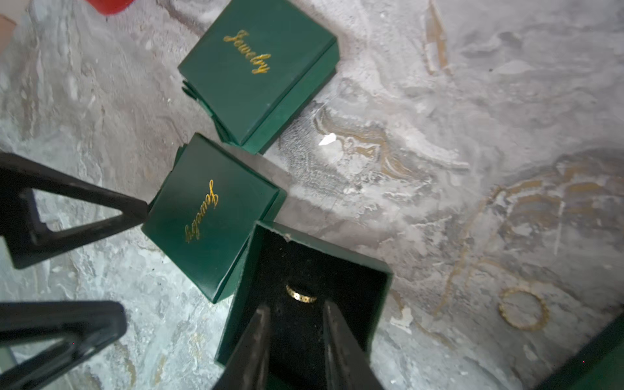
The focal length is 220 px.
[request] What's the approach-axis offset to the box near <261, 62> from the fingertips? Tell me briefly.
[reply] The approach-axis offset between the TCP and the box near <261, 62> is 97 millimeters.
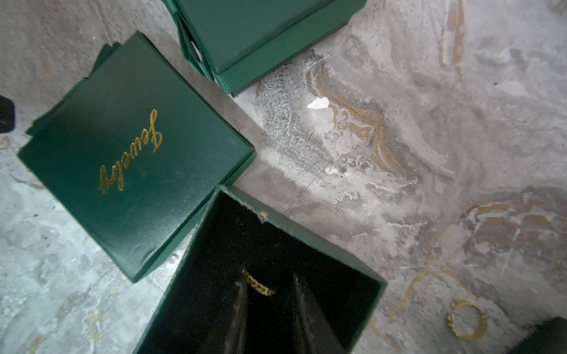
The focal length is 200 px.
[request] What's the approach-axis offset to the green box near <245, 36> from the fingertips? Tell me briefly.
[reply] The approach-axis offset between the TCP and the green box near <245, 36> is 37 millimeters.
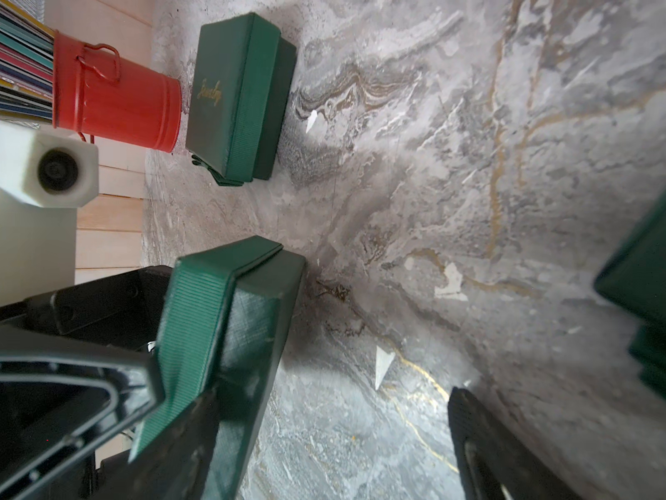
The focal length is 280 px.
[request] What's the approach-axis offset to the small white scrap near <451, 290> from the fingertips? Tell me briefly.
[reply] The approach-axis offset between the TCP and the small white scrap near <451, 290> is 27 millimeters.
